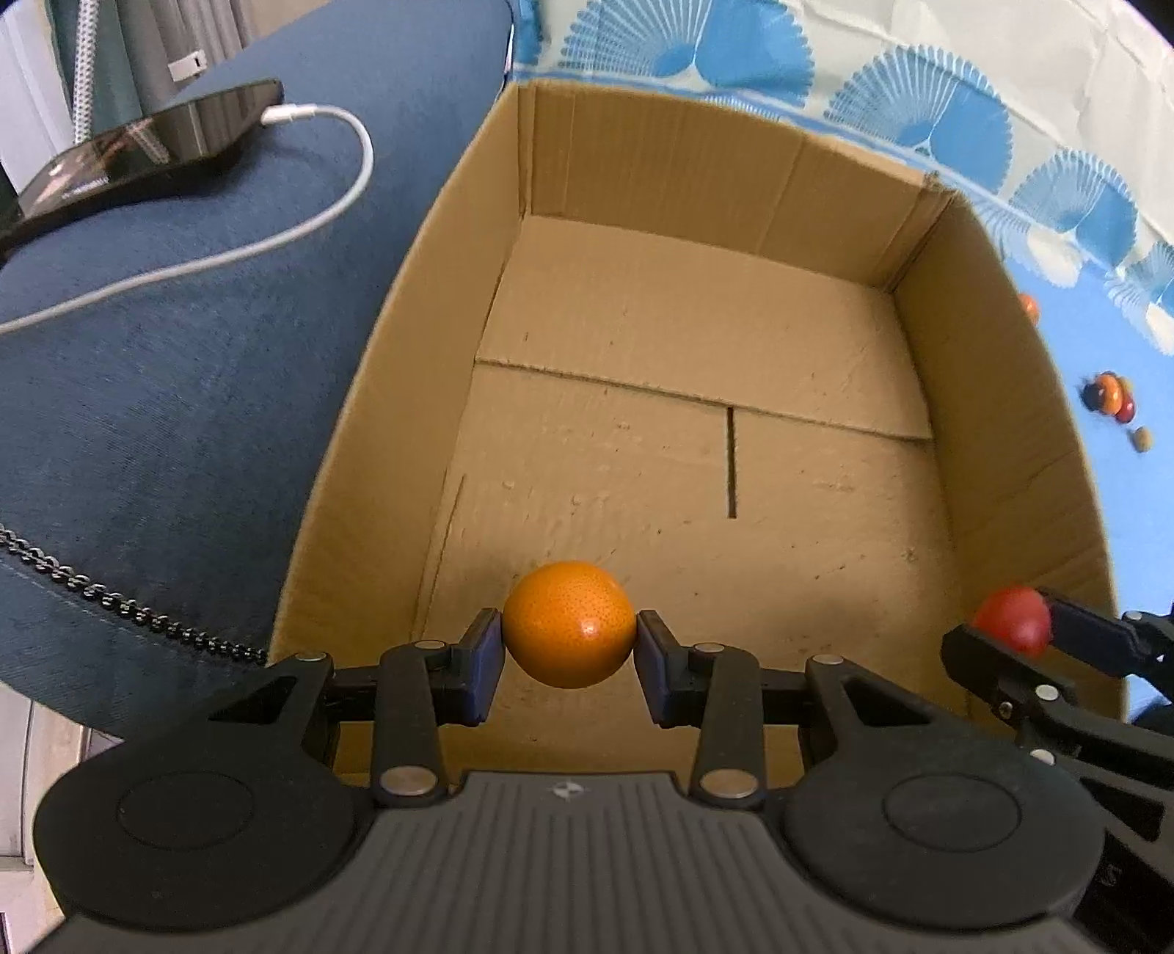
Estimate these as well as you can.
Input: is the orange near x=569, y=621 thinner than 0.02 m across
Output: No.
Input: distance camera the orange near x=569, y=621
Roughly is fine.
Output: ~0.13 m.
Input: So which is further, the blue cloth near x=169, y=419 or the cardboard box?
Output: The cardboard box.
